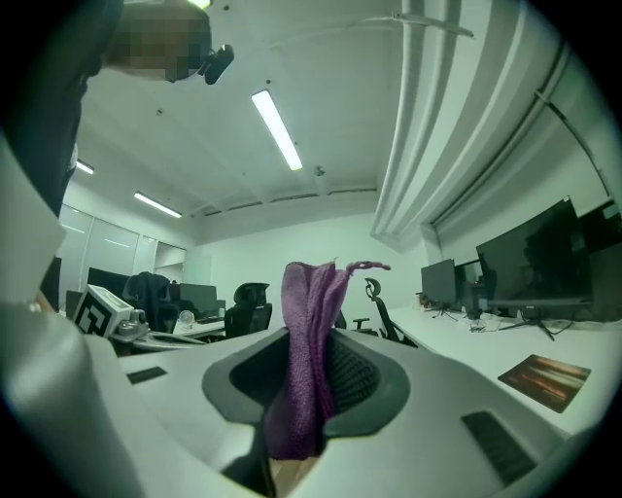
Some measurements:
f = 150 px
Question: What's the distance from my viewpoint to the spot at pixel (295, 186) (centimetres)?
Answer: Its depth is about 306.3 centimetres.

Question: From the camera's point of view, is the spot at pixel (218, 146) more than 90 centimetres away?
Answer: yes

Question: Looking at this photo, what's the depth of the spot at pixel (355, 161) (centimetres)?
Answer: It's roughly 238.9 centimetres from the lens.

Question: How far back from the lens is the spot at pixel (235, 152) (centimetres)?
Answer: The camera is 201.6 centimetres from the spot at pixel (235, 152).

